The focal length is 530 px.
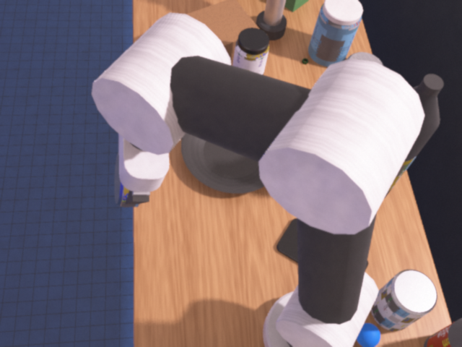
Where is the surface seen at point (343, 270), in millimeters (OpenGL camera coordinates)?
(121, -105, -575)

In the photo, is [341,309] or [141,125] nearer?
[141,125]

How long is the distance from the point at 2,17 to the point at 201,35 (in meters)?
2.180

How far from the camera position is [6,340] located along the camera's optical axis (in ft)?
5.658

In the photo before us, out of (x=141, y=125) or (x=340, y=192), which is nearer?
(x=340, y=192)

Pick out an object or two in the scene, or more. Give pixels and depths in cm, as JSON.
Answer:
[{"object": "jar", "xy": [334, 31], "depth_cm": 110.2}]

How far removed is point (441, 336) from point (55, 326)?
131.8cm

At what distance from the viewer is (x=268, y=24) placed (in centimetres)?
119.9

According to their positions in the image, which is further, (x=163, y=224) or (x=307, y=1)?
(x=307, y=1)

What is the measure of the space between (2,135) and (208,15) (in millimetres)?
1322

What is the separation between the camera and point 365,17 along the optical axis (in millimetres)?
1884

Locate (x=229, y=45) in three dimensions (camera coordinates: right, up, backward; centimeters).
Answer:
(-0.2, 26.1, -108.4)

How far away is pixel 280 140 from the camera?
0.434 m

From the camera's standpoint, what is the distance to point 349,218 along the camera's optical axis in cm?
44.2

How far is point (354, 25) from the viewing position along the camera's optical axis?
109.8 cm

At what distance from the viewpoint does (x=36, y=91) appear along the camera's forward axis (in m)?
2.225

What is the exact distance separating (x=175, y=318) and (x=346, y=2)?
0.715m

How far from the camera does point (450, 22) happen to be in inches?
52.73
